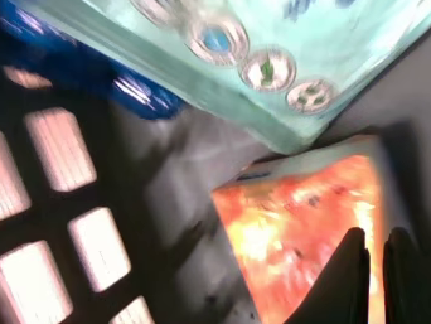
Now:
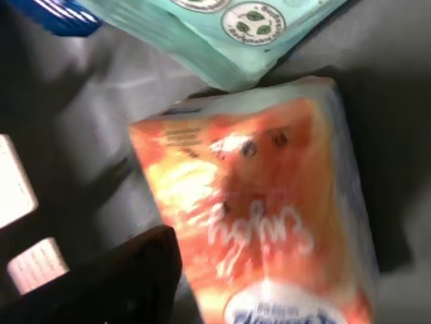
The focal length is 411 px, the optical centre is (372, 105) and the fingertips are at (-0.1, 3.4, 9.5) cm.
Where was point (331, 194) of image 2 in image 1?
[386, 233]
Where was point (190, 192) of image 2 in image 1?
[266, 242]
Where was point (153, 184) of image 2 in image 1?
[232, 239]
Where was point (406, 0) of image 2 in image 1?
out of view
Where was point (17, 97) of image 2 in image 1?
[113, 174]
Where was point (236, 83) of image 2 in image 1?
[293, 147]
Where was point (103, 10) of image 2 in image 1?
[193, 98]
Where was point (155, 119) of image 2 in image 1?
[234, 183]
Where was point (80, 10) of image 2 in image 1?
[164, 98]
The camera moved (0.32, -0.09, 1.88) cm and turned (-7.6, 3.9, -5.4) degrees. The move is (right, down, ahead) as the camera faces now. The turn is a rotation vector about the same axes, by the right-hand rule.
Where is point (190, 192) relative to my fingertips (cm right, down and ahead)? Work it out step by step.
Same point in image 1: (266, 242)
Lens distortion: small
Without the rotation = (266, 242) rotated by (7.6, -3.9, 5.4) degrees = (230, 174)
Parallax in x = 230 - 190 = 40 px
Pixels from centre = 230 - 372 = -142 px
Depth = (focal length * move right - pixels from centre * move ahead) / parallax = (411 * 0.32 - (-142) * 1.88) / 40 = (131.52 - (-266.96)) / 40 = 398.48 / 40 = 10.0 cm
Right of the camera = (x - centre x) * depth / focal length = (190 - 372) * 10.0 / 411 = -4.4 cm
Down from the camera = (y - centre y) * depth / focal length = (192 - 105) * 10.0 / 411 = 2.1 cm
Offset = (right, down, depth) - fingertips = (-4.4, 2.1, 10.0) - (-0.1, 3.4, 9.5) = (-4.3, -1.3, 0.5) cm
Would closing now pinch that exact spot? maybe
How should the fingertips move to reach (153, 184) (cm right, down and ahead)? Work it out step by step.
Same point in image 1: (232, 239)
Lens distortion: small
Without the rotation = (232, 239) rotated by (7.6, -3.9, 5.4) degrees = (196, 169)
Parallax in x = 196 - 153 = 43 px
Pixels from centre = 196 - 372 = -176 px
Depth = (focal length * move right - pixels from centre * move ahead) / parallax = (411 * 0.32 - (-176) * 1.88) / 43 = (131.52 - (-330.88)) / 43 = 462.4 / 43 = 10.8 cm
Right of the camera = (x - centre x) * depth / focal length = (153 - 372) * 10.8 / 411 = -5.8 cm
Down from the camera = (y - centre y) * depth / focal length = (184 - 105) * 10.8 / 411 = 2.1 cm
Offset = (right, down, depth) - fingertips = (-5.8, 2.1, 10.8) - (-0.1, 3.4, 9.5) = (-5.7, -1.3, 1.3) cm
Would closing now pinch that exact spot? no
